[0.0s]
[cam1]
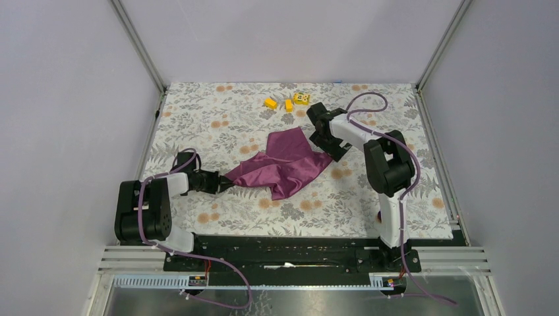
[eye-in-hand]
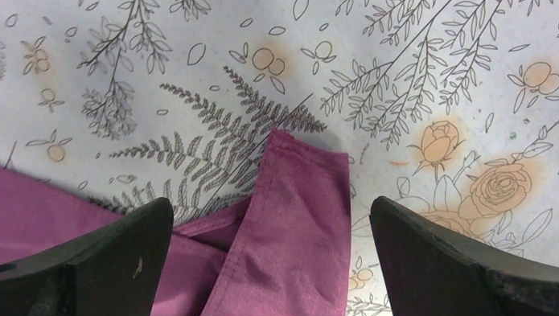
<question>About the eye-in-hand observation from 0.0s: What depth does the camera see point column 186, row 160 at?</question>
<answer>15.8 centimeters</answer>
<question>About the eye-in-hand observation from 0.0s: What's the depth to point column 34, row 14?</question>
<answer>13.4 centimeters</answer>
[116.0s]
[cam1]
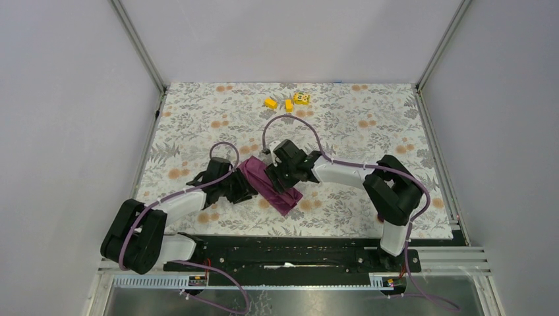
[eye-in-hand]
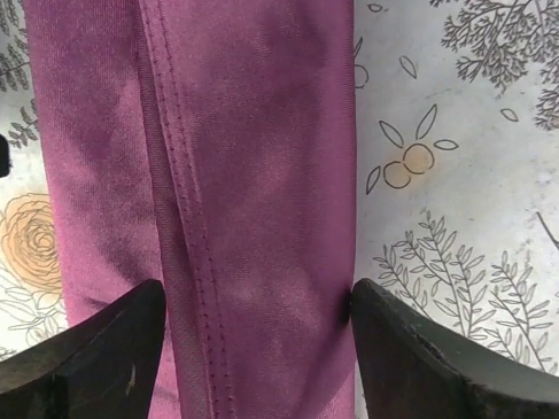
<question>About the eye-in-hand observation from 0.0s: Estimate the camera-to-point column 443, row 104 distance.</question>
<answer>14.5 centimeters</answer>
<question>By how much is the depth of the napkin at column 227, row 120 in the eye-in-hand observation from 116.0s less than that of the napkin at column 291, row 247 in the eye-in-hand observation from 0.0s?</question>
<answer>2.9 centimeters</answer>
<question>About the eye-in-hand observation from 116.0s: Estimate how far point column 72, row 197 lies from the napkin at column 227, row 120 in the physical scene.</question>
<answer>6.1 centimeters</answer>
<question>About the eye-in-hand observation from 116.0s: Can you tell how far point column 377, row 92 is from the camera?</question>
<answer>15.2 centimeters</answer>
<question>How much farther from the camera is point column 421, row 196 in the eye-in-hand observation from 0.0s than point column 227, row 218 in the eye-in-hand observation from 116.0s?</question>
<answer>2.4 centimeters</answer>
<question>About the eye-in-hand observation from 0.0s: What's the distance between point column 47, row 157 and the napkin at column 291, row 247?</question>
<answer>12.2 centimeters</answer>
